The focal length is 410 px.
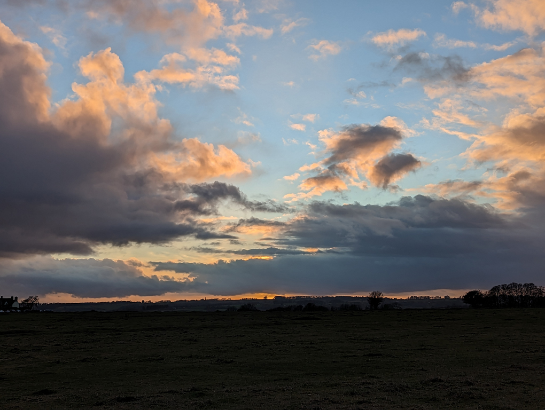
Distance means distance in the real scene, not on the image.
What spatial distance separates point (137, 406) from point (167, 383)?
6172 mm

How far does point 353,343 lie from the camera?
43.7m

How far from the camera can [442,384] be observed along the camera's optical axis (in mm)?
22453

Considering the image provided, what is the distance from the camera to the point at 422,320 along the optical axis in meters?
76.4

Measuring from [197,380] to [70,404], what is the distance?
8.01 m

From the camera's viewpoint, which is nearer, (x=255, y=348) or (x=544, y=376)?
(x=544, y=376)

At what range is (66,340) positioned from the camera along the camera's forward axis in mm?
52062

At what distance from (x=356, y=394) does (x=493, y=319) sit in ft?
207

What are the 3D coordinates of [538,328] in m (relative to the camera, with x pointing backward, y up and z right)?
(-54.78, -16.54, 35.54)

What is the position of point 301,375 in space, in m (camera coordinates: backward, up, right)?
(-27.03, -11.26, 1.92)

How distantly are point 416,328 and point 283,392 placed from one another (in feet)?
143

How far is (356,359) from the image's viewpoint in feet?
109

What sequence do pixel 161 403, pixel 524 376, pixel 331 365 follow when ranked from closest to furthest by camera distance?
pixel 161 403 → pixel 524 376 → pixel 331 365

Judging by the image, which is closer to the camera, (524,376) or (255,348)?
(524,376)

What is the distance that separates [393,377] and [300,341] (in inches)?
845

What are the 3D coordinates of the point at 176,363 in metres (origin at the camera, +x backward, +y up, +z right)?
(-33.22, -12.89, -7.78)

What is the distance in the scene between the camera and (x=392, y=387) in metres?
21.9

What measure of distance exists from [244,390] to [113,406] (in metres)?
6.80

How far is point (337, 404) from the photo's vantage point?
1873 cm

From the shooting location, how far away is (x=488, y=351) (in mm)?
35250

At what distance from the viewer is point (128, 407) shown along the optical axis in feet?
64.2

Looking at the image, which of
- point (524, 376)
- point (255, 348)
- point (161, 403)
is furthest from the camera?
point (255, 348)

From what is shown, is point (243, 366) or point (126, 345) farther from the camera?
point (126, 345)
